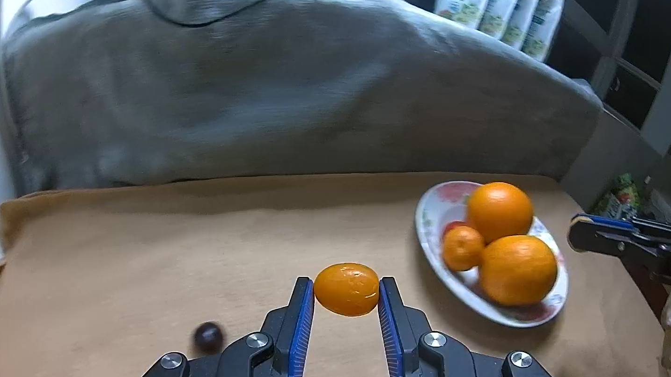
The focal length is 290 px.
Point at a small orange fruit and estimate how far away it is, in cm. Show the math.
Position in the image: (347, 290)
Edges: (313, 289), (378, 289)
Size in pixels = 378 - 313 = 65 px
Actual size ~ 2.6 cm
Distance from the camera = focal length * actual size / size in pixels = 290 * 2.6 / 65 = 11.6 cm
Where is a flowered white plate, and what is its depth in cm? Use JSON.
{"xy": [441, 206], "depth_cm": 28.4}
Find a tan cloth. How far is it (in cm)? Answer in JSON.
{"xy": [108, 279], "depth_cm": 16.9}
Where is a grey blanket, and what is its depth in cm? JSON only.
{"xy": [324, 76], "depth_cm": 21.5}
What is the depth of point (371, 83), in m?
0.22
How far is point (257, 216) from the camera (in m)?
0.25
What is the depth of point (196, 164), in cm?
22.5
